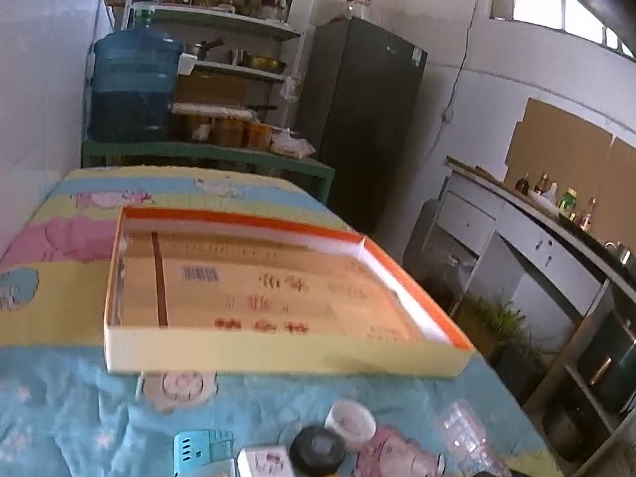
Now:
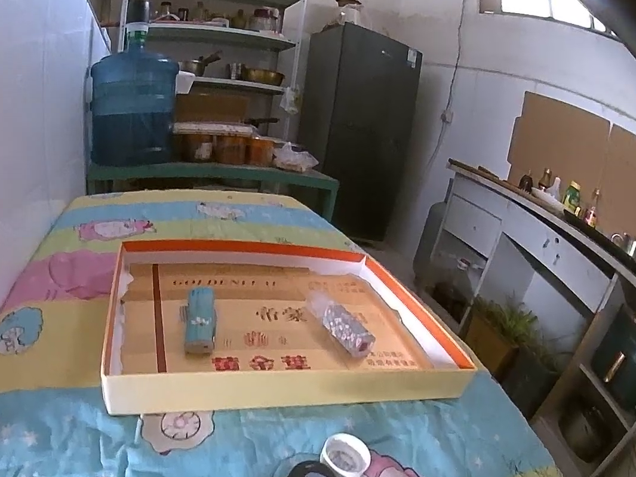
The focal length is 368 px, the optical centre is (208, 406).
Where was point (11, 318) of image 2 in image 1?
[6, 277]
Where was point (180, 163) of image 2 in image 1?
[176, 143]
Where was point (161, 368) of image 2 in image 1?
[163, 324]
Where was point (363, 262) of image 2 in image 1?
[362, 243]
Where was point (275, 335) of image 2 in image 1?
[277, 301]
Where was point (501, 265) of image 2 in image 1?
[492, 263]
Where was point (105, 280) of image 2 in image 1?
[103, 244]
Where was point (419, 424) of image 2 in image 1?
[419, 399]
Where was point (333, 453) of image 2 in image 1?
[339, 419]
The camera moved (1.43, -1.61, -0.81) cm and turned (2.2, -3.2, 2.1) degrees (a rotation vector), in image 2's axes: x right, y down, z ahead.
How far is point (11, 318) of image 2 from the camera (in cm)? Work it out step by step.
Match in image 1: (6, 277)
Lens distortion: too large to triangulate
Estimated depth ≈ 30.3 cm
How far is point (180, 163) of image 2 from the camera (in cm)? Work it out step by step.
Match in image 1: (176, 143)
Lens distortion: too large to triangulate
Estimated depth ≈ 94.8 cm
